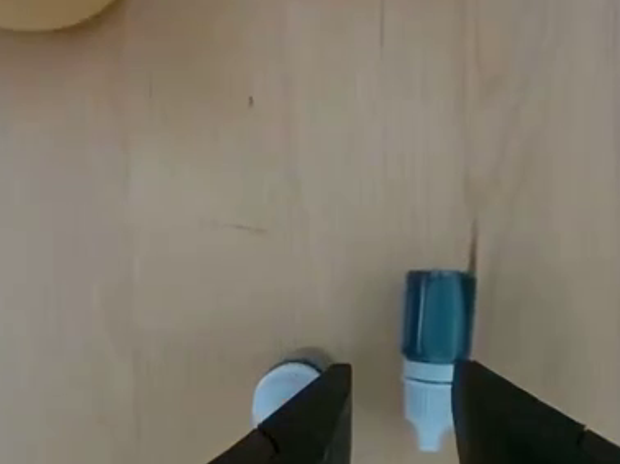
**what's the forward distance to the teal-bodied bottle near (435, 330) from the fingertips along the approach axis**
2.4 cm

